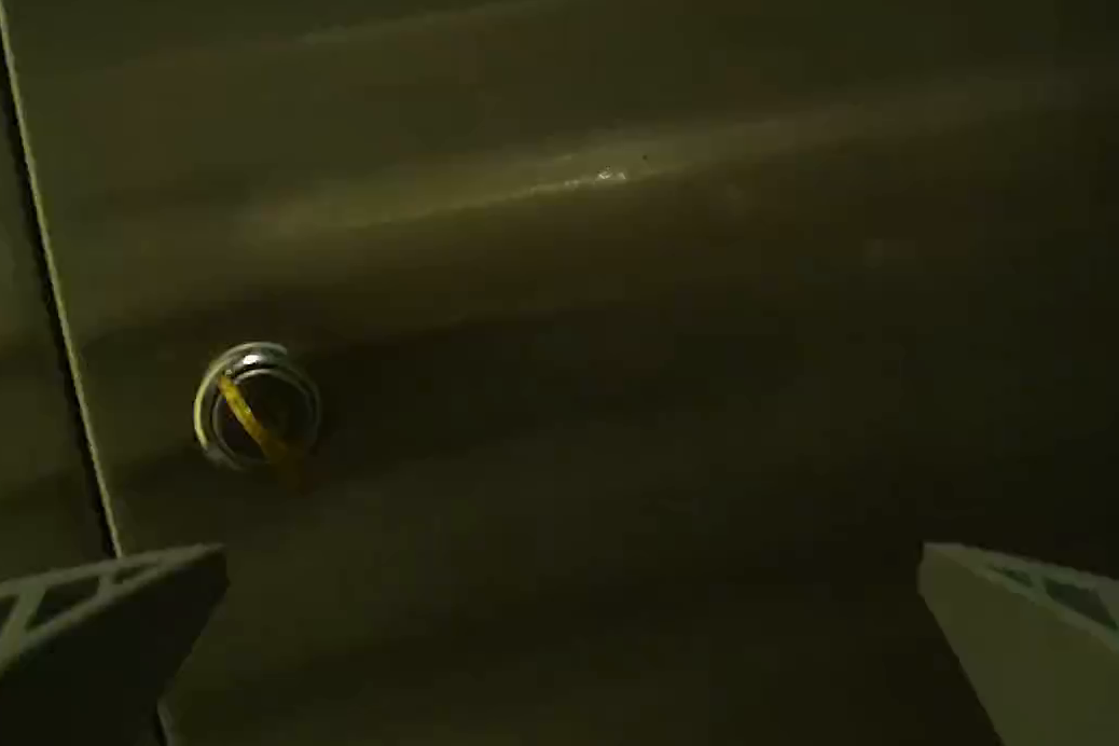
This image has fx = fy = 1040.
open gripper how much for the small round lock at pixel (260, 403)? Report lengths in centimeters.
2.0
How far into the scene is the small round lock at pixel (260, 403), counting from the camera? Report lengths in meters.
0.163
